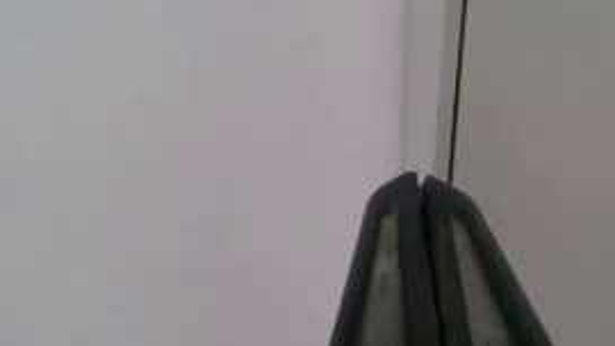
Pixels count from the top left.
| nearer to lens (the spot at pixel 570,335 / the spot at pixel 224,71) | spot at pixel 570,335 |
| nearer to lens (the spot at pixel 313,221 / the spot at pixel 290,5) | spot at pixel 290,5 |
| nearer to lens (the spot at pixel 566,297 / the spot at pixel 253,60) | spot at pixel 566,297 |
